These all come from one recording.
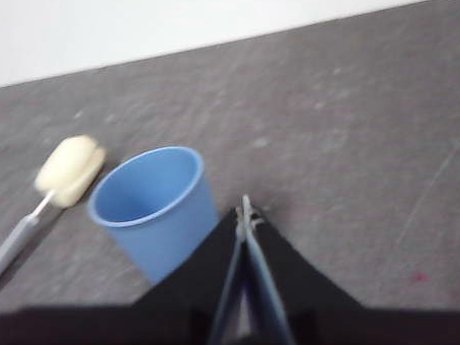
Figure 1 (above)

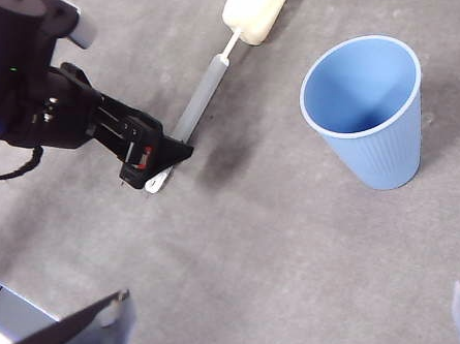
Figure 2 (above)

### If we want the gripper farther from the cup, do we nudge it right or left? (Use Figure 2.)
left

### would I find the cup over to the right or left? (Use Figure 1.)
left

